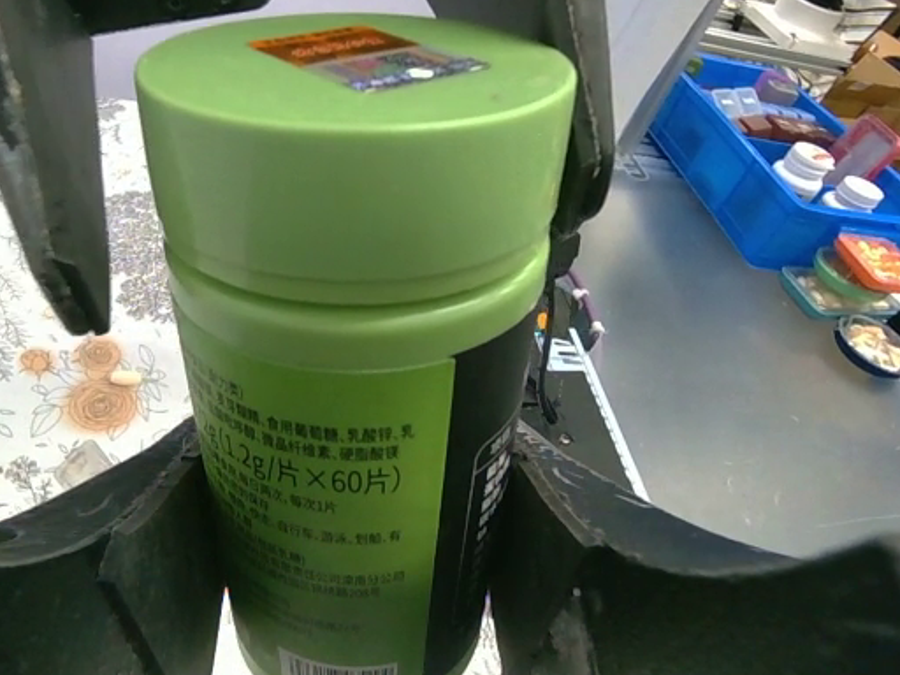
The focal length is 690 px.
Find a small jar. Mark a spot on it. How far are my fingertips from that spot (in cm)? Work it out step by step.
Where the fingertips would meet: at (355, 417), depth ≈ 14.9 cm
Small jar: at (809, 162), depth ≈ 67.2 cm
Forward = object depth − fingertip depth = 67.2 − 14.9 = 52.3 cm
Right of the fingertips ≈ 44.3 cm
Down from the fingertips ≈ -18.3 cm
Straight-line distance = √(forward² + right² + down²) = √(52.3² + 44.3² + (-18.3)²) = 70.9 cm
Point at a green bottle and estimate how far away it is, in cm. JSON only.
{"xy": [355, 167], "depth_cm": 6.0}
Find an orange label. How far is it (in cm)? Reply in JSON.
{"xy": [333, 44], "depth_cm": 8.2}
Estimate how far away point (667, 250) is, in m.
0.71
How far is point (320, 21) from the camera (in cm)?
9.2
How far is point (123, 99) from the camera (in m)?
0.71
